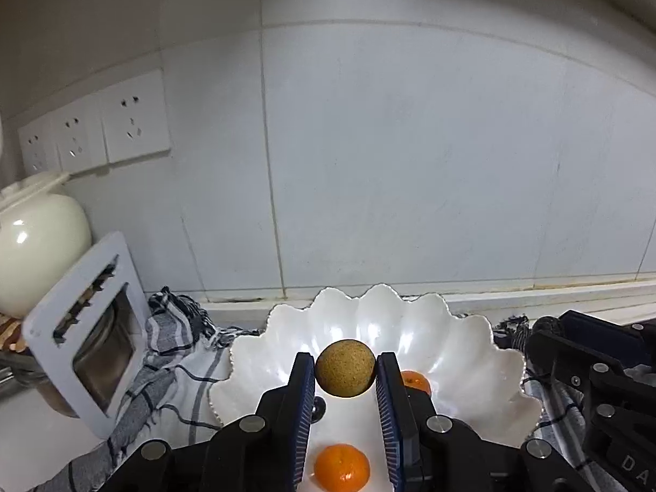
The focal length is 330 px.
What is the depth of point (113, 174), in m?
0.307
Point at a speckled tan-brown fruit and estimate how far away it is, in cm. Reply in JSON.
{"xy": [343, 367], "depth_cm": 11.3}
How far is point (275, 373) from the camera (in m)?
0.320
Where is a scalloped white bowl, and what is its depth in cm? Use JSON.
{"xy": [475, 376], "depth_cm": 31.7}
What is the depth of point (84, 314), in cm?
24.8
